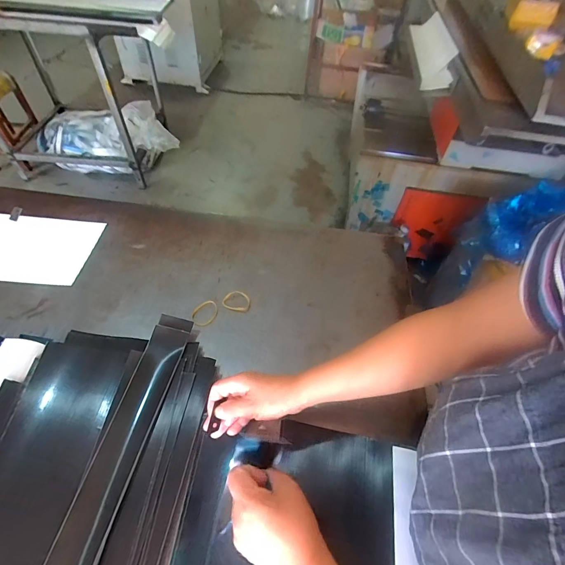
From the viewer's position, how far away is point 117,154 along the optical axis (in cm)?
174.7

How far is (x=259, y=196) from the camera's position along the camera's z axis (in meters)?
1.911

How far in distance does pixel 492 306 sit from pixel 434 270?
1.354 m

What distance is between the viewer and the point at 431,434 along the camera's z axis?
0.289m

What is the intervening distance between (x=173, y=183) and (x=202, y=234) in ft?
4.381

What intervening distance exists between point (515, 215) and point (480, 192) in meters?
0.251

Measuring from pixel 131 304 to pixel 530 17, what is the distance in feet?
4.492

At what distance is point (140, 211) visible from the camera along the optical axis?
0.720 m

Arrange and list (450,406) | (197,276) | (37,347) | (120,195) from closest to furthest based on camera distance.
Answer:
(450,406) < (37,347) < (197,276) < (120,195)

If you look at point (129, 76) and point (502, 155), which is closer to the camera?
point (502, 155)

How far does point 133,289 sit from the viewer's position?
60.3cm

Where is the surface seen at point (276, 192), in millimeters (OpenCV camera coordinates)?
(-35, -528, 1902)

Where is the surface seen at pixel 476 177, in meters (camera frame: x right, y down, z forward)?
(0.731, -0.394, 1.217)

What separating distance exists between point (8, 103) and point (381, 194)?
200.6cm

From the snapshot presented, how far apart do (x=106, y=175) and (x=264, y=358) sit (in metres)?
1.854

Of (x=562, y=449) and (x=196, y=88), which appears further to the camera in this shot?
(x=196, y=88)

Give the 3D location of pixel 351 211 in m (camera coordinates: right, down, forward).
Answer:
(0.323, -0.335, 1.520)

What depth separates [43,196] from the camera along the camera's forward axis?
2.393 feet

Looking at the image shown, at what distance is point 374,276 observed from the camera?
0.644 meters

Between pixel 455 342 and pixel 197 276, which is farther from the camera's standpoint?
pixel 197 276

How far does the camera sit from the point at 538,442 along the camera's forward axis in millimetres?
206

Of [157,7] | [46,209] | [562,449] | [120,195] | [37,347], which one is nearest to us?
[562,449]

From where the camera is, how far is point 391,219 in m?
1.497
